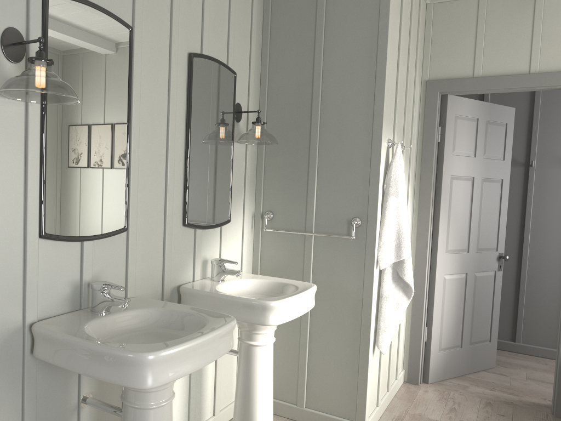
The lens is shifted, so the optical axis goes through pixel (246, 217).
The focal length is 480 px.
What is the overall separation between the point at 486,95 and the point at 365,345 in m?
2.94

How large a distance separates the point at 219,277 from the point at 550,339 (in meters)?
3.39

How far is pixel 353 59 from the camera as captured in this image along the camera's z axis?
2.67 metres

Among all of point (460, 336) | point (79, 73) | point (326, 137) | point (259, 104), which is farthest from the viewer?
point (460, 336)

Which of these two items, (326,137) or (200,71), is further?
(326,137)

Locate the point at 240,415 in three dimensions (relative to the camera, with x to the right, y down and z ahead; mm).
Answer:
(-30, 977, 2394)

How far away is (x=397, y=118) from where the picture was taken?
285 cm

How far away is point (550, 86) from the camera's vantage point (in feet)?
10.1

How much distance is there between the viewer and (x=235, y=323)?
1.80 meters

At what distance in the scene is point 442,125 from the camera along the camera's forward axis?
11.3 ft

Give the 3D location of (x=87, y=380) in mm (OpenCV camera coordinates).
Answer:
(-622, 632, 1888)

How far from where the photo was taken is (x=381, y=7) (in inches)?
102

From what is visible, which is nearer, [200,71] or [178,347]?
[178,347]

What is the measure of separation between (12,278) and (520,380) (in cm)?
372

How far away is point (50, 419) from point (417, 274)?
264 centimetres

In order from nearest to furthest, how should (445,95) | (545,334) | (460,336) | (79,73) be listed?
(79,73), (445,95), (460,336), (545,334)

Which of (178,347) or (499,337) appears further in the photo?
(499,337)

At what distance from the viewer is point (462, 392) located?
3444 millimetres

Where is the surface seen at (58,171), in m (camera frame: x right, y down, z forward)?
(-0.66, -0.16, 1.70)

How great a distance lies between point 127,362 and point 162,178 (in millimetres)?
1008

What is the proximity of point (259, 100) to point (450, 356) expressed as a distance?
2.39 m

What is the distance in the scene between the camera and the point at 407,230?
273 centimetres

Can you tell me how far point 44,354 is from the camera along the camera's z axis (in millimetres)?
1594
